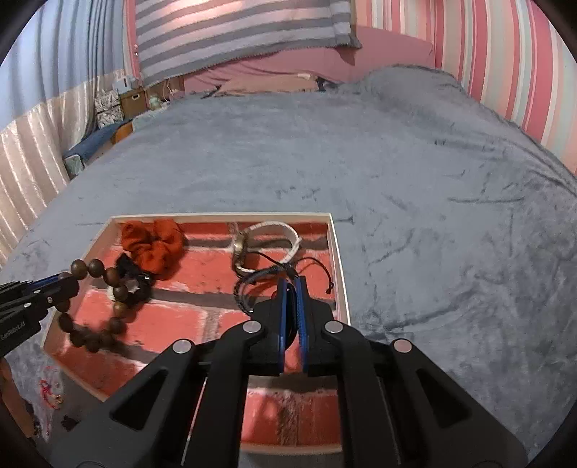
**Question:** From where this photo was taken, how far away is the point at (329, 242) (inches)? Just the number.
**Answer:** 10.2

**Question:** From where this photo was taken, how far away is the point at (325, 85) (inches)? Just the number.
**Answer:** 50.5

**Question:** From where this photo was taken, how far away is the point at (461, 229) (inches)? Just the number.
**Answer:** 10.6

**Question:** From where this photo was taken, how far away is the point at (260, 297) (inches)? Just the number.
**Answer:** 8.5

